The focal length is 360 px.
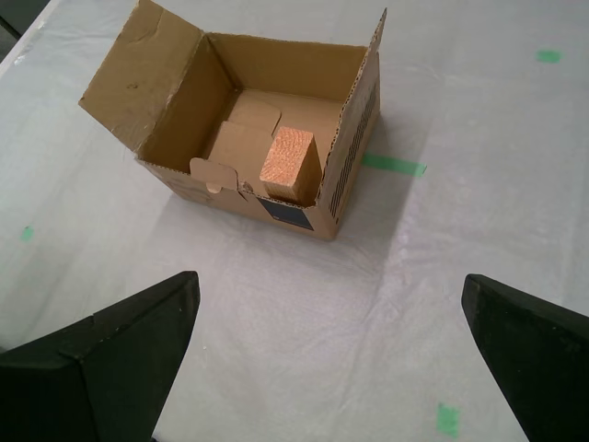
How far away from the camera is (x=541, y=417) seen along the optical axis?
3.03 inches

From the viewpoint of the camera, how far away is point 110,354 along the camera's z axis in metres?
0.065

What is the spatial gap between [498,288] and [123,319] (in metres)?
0.091

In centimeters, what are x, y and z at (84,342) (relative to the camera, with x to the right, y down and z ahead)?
(-3.9, 2.1, 6.3)

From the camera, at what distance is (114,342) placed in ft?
0.217

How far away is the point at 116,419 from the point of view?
68mm

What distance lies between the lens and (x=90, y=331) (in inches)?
2.65

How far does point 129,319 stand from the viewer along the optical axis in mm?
73

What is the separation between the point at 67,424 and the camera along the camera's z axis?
56 millimetres

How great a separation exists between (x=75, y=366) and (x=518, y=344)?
0.091m

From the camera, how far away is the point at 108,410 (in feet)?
0.214

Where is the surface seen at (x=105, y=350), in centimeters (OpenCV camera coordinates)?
(-3.5, 2.3, 6.3)

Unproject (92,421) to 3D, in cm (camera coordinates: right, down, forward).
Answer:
(-3.6, 3.4, 6.1)

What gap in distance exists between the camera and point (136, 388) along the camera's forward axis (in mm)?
74
